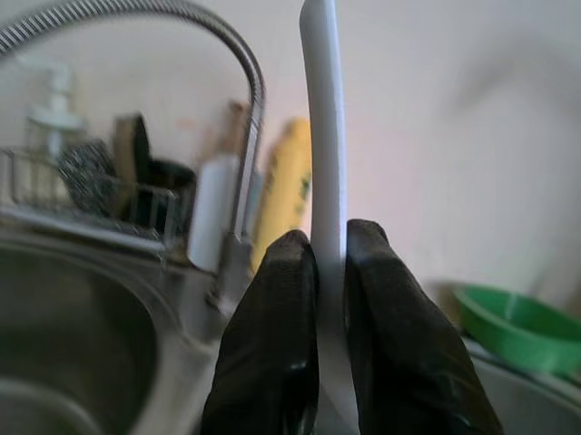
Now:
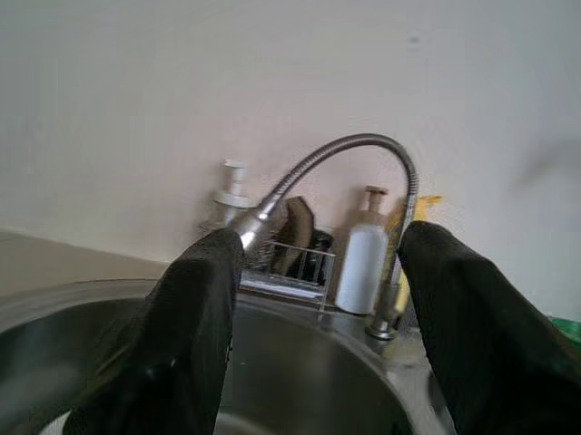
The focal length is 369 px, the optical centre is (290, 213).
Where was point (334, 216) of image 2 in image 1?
[201, 144]
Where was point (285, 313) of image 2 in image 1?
[106, 266]
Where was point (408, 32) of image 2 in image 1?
out of view
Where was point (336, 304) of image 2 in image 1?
[187, 259]
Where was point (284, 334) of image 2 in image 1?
[98, 294]
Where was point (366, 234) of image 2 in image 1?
[221, 166]
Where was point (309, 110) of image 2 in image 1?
out of view
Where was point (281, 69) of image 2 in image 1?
out of view
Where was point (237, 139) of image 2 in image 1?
[68, 35]
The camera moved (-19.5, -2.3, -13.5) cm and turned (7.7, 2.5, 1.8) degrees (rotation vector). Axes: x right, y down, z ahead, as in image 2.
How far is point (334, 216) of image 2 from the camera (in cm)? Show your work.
Same point in image 1: (201, 144)
Lens distortion: small
Without the rotation = (201, 144) rotated by (-7.7, -2.5, -1.8) degrees = (184, 197)
Shift in x = 184 - 334 = -150 px
Pixels from centre = 184 - 290 = -106 px
Depth = (focal length * move right - pixels from centre * move ahead) / shift = (369 * (-19.5) - (-106) * (-13.5)) / (-150) = (-7195.5 - 1431) / (-150) = -8626.5 / (-150) = 57.5 cm
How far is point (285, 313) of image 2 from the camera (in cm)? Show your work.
Same point in image 1: (106, 266)
Lens distortion: small
Without the rotation = (106, 266) rotated by (-7.7, -2.5, -1.8) degrees = (82, 326)
Shift in x = 82 - 285 = -203 px
Pixels from centre = 82 - 290 = -208 px
Depth = (focal length * move right - pixels from centre * move ahead) / shift = (369 * (-19.5) - (-208) * (-13.5)) / (-203) = (-7195.5 - 2808) / (-203) = -10003.5 / (-203) = 49.3 cm
